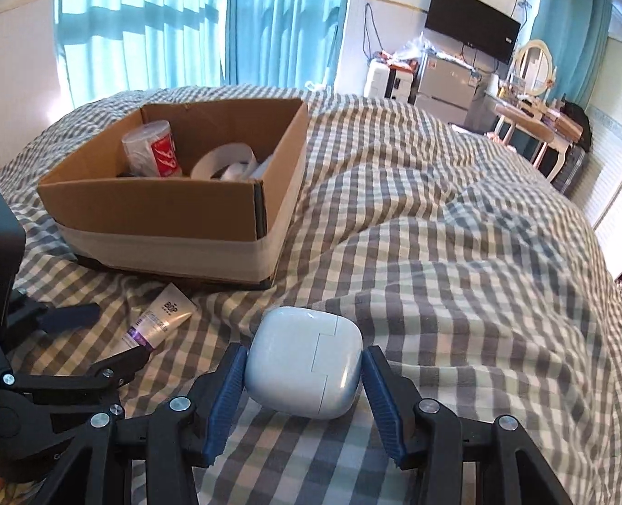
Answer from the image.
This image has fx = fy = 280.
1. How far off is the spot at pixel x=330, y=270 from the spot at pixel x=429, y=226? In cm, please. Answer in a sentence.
Taking depth into account, the spot at pixel x=429, y=226 and the spot at pixel x=330, y=270 are 11.2 centimetres apart.
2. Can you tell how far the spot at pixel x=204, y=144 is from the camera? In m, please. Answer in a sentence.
Relative to the camera, the spot at pixel x=204, y=144 sits at a depth of 0.319 metres.
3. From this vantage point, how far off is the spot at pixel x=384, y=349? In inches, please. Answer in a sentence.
The spot at pixel x=384, y=349 sits 5.8 inches from the camera.
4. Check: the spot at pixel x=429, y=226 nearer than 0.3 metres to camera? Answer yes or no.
Yes
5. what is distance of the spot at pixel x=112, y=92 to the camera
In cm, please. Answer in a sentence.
The spot at pixel x=112, y=92 lies at roughly 89.6 centimetres from the camera.
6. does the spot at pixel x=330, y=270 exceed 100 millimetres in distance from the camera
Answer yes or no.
Yes
